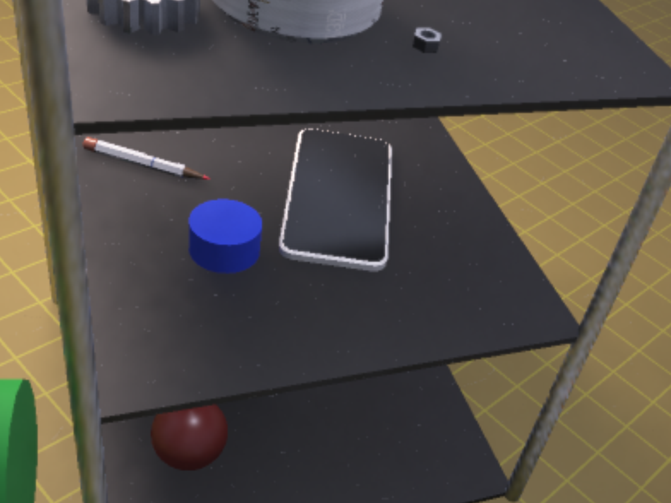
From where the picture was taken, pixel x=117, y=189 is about 62.2 cm away.
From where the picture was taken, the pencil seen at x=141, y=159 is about 64.0 cm away.
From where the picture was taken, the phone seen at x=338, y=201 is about 63.2 cm away.
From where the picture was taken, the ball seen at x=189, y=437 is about 63.6 cm away.
